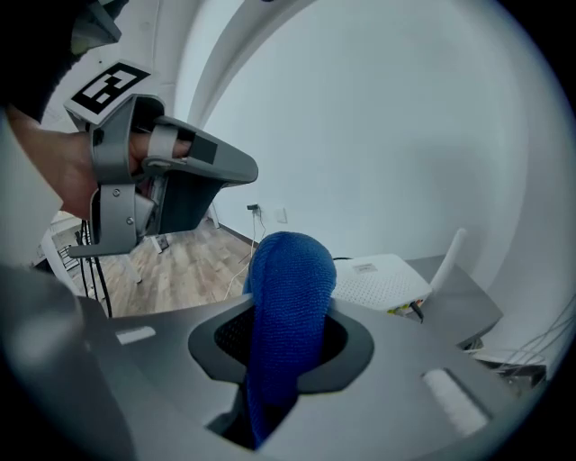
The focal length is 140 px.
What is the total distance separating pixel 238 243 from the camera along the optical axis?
1.314 m

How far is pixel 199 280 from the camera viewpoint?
2.755ft

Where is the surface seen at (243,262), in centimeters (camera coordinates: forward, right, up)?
(99.3, -33.8, -26.9)

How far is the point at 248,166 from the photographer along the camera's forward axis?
12.8 cm

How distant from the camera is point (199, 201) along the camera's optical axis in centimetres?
12.5

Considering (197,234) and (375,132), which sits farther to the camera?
(197,234)

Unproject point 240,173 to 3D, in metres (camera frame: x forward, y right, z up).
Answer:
(0.123, -0.046, 0.052)

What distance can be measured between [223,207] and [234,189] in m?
0.483

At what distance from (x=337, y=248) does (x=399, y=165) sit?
0.374 meters

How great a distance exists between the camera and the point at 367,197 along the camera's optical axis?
39.0 centimetres

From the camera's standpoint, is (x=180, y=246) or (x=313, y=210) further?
(x=180, y=246)

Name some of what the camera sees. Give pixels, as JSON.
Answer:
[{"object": "router", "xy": [378, 280]}]

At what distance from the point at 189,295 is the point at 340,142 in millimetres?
1109

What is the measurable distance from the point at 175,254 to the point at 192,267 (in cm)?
53.5

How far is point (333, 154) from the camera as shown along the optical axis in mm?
415

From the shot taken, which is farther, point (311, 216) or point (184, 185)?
point (311, 216)

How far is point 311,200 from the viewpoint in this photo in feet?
1.833

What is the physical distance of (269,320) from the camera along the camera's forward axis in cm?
6.9
